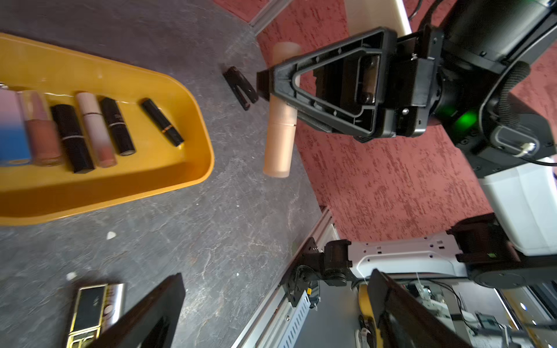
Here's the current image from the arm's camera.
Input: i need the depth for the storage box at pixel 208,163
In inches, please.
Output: Somewhere near 12.8 in.
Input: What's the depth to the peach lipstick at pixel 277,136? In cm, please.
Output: About 14.1 cm.
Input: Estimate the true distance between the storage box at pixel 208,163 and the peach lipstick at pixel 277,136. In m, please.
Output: approx 0.216 m
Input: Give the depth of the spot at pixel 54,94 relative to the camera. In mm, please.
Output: Roughly 238 mm from the viewpoint.
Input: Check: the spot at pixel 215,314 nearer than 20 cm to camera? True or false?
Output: false
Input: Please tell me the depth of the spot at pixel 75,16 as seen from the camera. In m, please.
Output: That's 0.283 m.
